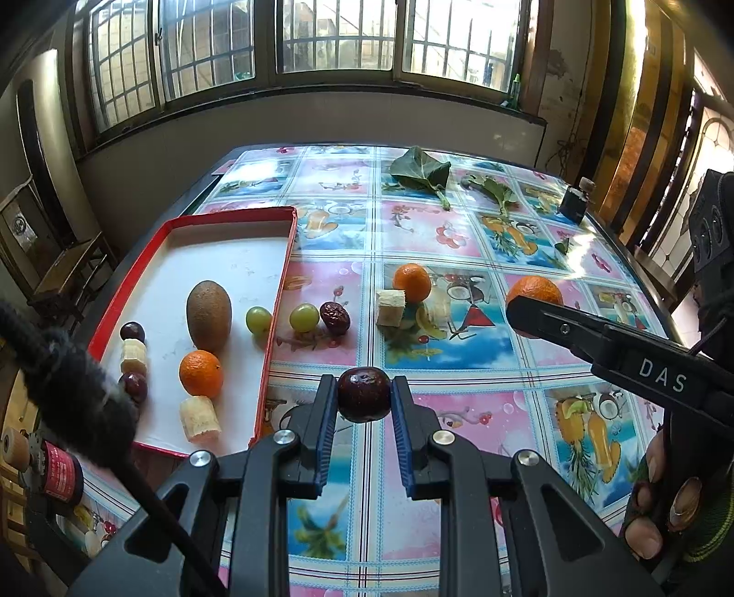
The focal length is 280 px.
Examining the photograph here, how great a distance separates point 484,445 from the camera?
0.175m

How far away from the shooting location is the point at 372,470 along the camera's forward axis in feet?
0.542

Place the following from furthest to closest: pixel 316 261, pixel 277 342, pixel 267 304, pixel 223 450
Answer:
1. pixel 316 261
2. pixel 267 304
3. pixel 277 342
4. pixel 223 450

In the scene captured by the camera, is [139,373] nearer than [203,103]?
Yes

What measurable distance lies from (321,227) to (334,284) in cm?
10.5

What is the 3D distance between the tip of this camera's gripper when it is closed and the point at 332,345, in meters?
0.103

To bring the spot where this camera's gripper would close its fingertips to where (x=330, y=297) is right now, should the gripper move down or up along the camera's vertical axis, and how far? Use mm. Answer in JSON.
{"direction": "up", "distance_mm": 47}

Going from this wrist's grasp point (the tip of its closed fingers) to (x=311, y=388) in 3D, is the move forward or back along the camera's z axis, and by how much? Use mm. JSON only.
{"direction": "forward", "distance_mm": 73}

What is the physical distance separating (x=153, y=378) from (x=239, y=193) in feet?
1.105

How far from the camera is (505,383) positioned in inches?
8.22

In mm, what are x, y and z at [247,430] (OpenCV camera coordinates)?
(-83, 85, 175)

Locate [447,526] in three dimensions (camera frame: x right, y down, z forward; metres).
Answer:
(0.019, 0.049, 0.049)

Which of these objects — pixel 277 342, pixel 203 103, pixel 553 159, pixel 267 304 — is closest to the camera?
pixel 277 342

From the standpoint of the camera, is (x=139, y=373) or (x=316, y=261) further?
(x=316, y=261)

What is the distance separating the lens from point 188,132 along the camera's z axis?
3.167ft

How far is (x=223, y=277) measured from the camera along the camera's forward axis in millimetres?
274

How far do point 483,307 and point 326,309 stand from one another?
0.151 m

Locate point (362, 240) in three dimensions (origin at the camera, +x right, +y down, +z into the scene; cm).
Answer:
(-0.2, -8.1, 32.2)

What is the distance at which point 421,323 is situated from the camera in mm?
248

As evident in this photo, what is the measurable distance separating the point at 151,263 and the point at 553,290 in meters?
0.403

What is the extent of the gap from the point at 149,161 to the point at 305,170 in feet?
4.268

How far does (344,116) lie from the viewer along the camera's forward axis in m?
1.012

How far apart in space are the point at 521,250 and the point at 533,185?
0.271 meters

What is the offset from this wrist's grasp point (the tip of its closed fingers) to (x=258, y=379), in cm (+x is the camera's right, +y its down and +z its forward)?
(-8.1, 1.8, 7.2)

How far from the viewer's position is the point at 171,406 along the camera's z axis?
0.178 m

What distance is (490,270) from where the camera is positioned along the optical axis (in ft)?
0.981

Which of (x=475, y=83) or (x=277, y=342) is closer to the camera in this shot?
(x=277, y=342)
